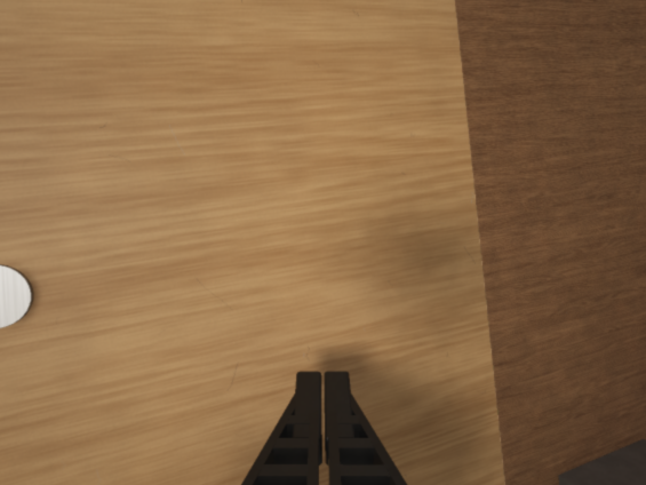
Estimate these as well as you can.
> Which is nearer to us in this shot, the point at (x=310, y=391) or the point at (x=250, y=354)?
point at (x=310, y=391)
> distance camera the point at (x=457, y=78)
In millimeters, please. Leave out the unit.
163
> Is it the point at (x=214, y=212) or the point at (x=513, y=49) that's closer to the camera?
point at (x=214, y=212)
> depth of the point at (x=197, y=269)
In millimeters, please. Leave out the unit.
132
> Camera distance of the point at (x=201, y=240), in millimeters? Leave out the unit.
132
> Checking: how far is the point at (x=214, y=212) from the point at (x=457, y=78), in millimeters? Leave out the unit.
127
